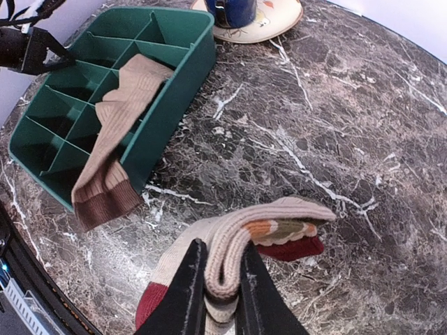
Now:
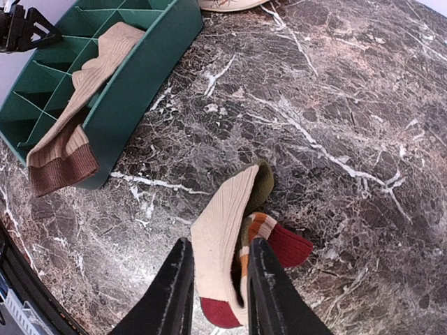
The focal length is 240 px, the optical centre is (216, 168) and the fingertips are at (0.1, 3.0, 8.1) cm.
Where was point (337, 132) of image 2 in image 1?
[324, 161]
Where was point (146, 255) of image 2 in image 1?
[153, 253]
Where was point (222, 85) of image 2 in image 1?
[229, 111]
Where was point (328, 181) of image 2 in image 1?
[312, 201]
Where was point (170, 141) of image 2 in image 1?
[181, 156]
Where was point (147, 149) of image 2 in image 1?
[159, 160]
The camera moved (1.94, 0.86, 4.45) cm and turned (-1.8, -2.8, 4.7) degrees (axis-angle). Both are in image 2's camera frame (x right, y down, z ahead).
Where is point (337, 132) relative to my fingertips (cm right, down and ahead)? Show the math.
Match in image 1: (324, 161)
Lens distortion: too large to triangulate
Estimated depth ~ 23.0 cm
Right of the camera ~ 12.8 cm
Down from the camera ~ -3.7 cm
Offset = (right, down, depth) - fingertips = (12.8, -3.7, 23.0) - (0.1, 3.0, 8.1) = (12.7, -6.7, 14.9) cm
Would closing now pinch that exact spot? no
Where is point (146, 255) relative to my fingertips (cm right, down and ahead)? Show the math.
Match in image 1: (153, 253)
Lens distortion: small
Without the rotation = (153, 253) rotated by (1.8, 2.8, -4.7) degrees = (173, 248)
Parallax in x = 173 - 146 = 27 px
Pixels from centre = 173 - 216 = -43 px
Depth = (focal length * move right - pixels from centre * move ahead) / parallax = (240 * 1.94 - (-43) * 4.45) / 27 = (465.6 - (-191.35)) / 27 = 656.95 / 27 = 24.3 cm
Right of the camera ~ -7.7 cm
Down from the camera ~ 9.5 cm
Offset = (right, down, depth) - fingertips = (-7.7, 9.5, 24.3) - (0.1, 3.0, 8.1) = (-7.8, 6.5, 16.2) cm
Would closing now pinch that exact spot? no
